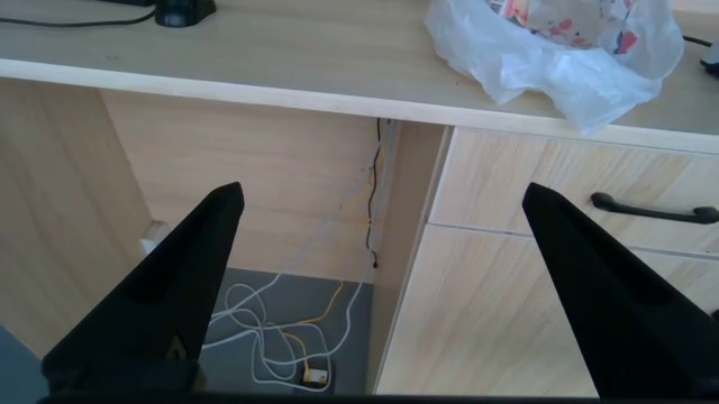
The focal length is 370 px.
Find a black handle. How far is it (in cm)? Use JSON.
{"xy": [604, 203], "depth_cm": 40.1}
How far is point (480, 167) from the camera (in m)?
0.397
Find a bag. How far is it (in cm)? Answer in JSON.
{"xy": [588, 51], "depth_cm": 32.5}
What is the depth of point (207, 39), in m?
0.427
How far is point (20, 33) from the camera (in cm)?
39.7
